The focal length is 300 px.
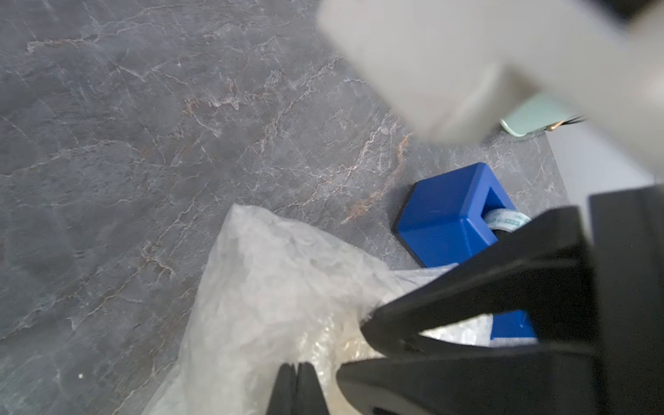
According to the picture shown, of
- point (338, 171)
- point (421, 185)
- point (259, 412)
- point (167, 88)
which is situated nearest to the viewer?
point (259, 412)

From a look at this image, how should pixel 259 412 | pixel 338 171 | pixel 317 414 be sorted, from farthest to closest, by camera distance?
pixel 338 171 > pixel 259 412 > pixel 317 414

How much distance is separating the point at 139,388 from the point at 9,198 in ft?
0.342

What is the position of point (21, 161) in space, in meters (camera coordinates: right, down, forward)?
(-0.147, -0.020, 0.125)

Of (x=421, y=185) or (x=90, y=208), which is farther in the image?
(x=421, y=185)

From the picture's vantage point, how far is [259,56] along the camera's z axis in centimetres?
21.9

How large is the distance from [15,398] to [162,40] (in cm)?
18.7

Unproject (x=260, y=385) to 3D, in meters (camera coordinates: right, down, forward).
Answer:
(-0.029, 0.067, 0.118)

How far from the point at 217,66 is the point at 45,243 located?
0.139m

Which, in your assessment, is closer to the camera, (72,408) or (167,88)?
(72,408)

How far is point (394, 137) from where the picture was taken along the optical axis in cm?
29.8

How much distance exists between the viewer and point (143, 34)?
0.170 m

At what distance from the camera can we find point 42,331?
0.120 m

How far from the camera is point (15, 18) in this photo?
132mm

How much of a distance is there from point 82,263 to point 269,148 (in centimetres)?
12.7

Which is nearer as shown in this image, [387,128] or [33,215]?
[33,215]

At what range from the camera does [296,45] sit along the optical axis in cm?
24.4

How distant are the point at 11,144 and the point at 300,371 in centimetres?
16.3

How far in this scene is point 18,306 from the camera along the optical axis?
0.116m

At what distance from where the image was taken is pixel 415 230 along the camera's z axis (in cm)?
25.3

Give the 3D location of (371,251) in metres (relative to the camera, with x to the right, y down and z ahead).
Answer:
(0.030, 0.033, 0.252)

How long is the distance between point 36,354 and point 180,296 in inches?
2.48

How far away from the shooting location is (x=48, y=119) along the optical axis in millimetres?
134
